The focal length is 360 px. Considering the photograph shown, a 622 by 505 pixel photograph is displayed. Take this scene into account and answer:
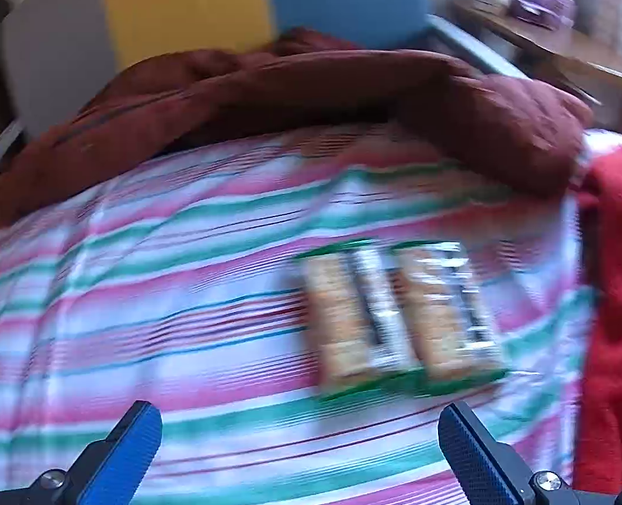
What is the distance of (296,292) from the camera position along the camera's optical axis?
241 mm

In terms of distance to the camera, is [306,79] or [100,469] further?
[306,79]

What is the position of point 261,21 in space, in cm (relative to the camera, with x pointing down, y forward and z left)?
(-52.9, 68.7, 10.3)

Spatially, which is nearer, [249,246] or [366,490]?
[366,490]

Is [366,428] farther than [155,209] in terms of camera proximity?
No

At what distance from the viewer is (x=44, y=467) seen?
0.16 m

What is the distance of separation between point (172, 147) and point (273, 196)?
0.15 m

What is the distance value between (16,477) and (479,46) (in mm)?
934

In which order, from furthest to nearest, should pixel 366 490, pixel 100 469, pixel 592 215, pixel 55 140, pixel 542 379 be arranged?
pixel 55 140
pixel 592 215
pixel 542 379
pixel 366 490
pixel 100 469

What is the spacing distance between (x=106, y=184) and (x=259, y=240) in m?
0.21

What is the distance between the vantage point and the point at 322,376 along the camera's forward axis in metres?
0.20

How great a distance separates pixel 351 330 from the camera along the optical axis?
7.95 inches

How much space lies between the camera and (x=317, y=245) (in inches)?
10.40

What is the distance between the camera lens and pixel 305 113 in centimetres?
35.4

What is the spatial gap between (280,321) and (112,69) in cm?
83.6

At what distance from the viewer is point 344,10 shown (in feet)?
2.23

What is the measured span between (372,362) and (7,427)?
286 millimetres

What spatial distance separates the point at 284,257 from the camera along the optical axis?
0.26 meters

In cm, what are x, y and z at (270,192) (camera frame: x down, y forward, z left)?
(-5.2, 30.6, 3.4)

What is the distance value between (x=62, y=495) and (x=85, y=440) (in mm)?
165

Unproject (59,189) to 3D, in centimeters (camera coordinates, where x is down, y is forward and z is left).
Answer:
(-8.0, 32.5, 27.7)

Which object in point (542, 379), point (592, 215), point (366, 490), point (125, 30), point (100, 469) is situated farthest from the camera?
point (125, 30)

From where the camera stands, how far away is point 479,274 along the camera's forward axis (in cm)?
24.1
